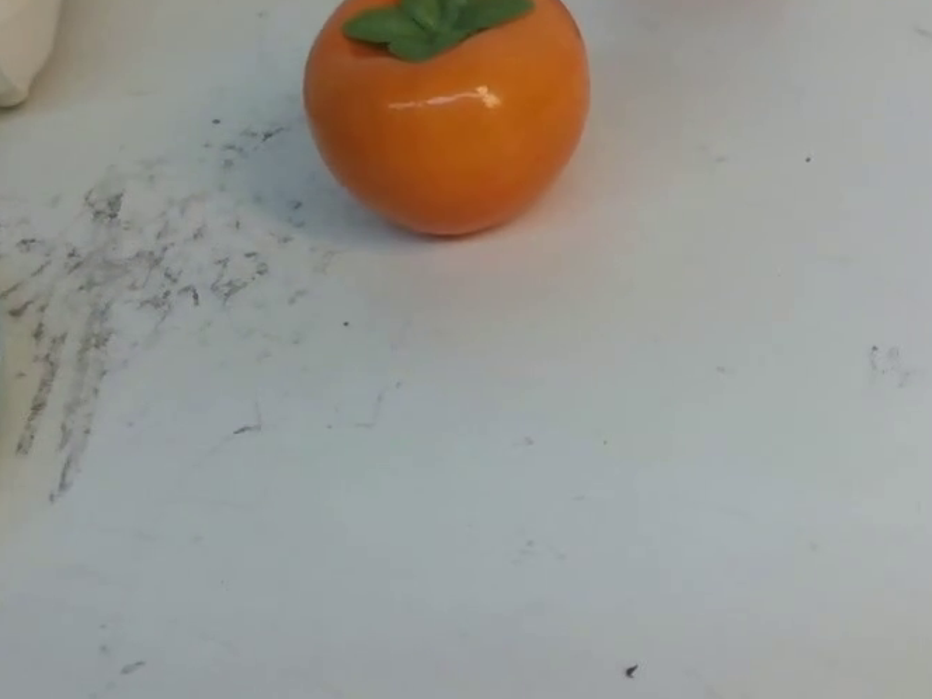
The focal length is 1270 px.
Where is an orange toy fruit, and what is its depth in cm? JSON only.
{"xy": [444, 69], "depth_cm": 34.3}
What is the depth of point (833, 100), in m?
0.411
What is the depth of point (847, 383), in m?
0.316
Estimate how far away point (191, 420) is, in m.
0.338
